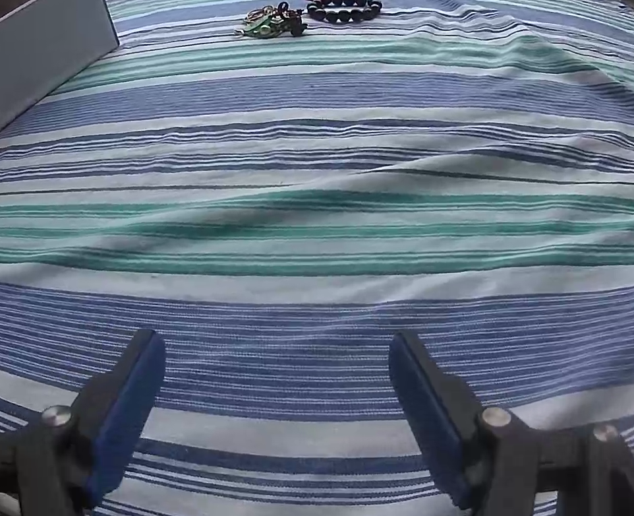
Question: Quick one: depth of the spot at <151, 423>? [mm] No need to be exact.
Answer: 145

Question: What's the 3D distance the spot at <298, 423> to the spot at <151, 423>? [mm] No need to be exact.
Answer: 59

Question: which one is more distant the spot at <73, 28> or the spot at <295, 268>
Answer: spot at <73, 28>

Question: Estimate the camera's range to the spot at <323, 268>. [mm] No need to be exact.
Answer: 187

